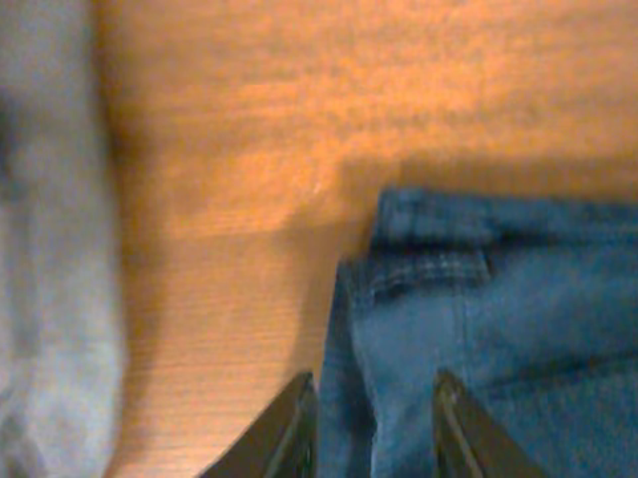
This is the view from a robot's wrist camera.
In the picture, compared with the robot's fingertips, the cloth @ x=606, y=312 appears higher.
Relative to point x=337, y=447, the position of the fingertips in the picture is higher.
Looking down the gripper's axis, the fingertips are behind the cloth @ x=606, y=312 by 77 millimetres.
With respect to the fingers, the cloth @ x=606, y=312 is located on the right.
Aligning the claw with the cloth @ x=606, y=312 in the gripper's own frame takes 96 millimetres right and 34 millimetres down.
